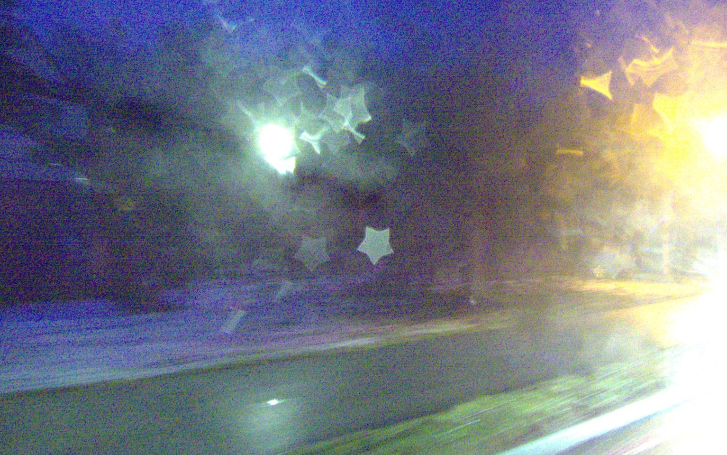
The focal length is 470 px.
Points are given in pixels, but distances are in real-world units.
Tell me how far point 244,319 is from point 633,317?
290 inches

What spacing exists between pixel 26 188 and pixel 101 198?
239 centimetres

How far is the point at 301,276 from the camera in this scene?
15856 millimetres

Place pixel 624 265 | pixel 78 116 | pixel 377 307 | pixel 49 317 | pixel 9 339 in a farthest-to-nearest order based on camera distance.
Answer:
pixel 78 116 > pixel 624 265 > pixel 49 317 > pixel 377 307 > pixel 9 339

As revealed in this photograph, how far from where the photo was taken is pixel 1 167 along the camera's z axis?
19904 mm

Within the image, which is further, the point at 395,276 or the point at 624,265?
the point at 624,265

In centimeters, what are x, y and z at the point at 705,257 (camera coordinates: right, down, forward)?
(1968, 166, 2579)

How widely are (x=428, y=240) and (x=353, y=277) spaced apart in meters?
4.13

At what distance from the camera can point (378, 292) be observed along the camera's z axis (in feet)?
47.1

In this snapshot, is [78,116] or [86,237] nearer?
[86,237]

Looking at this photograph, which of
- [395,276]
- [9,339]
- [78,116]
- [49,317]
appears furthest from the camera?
[78,116]

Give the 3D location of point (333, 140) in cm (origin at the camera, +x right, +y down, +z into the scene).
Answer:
(-286, -800, 4569)

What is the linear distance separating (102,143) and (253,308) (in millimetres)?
12474

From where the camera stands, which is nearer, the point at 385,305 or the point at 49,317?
the point at 385,305

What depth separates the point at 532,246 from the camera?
1936 cm

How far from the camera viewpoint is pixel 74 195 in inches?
742

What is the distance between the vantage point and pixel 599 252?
2108cm

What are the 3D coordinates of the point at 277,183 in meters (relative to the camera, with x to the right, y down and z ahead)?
(-3.70, -1.82, 20.71)

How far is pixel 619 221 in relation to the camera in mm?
24021

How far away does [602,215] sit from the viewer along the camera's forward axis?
2459 cm

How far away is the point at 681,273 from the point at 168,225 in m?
21.1

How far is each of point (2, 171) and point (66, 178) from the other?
3.52 meters

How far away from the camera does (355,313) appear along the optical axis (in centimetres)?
960
